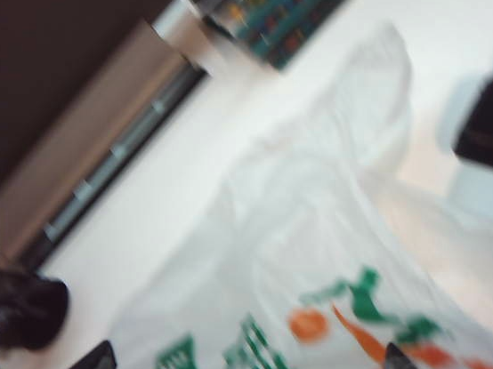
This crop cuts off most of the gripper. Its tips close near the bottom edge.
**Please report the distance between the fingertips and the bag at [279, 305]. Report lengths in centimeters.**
24.1 cm

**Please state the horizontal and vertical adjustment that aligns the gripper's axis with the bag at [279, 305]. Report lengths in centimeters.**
0.2 cm to the right, then 16.0 cm down

